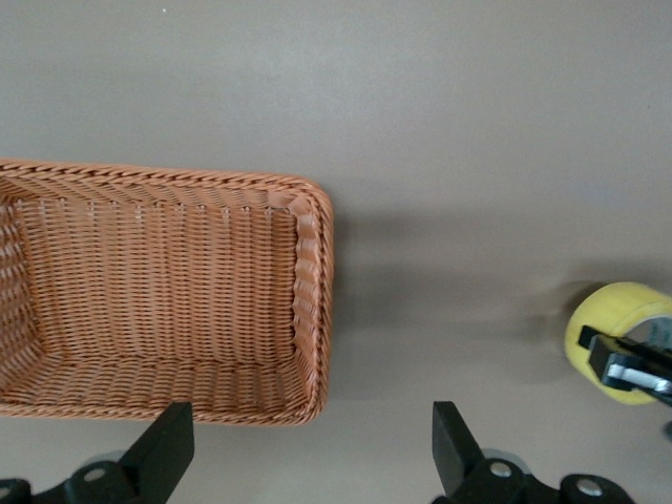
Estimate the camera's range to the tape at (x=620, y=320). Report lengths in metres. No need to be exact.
0.37 m, roughly.
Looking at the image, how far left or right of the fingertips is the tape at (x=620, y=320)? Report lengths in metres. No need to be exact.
0.27 m to the right, approximately.
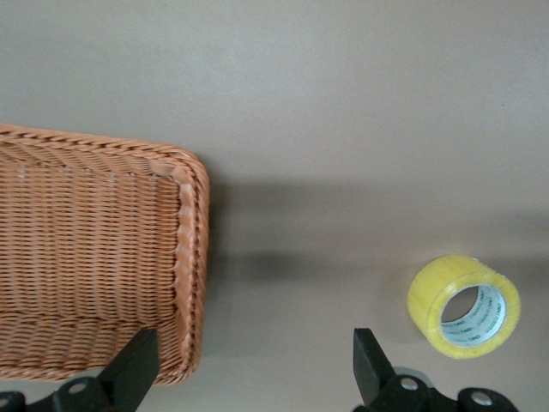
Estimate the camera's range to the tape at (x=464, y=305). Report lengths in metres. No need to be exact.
0.42 m, roughly.
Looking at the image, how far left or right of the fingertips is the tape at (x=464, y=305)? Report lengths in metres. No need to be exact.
0.25 m to the right, approximately.
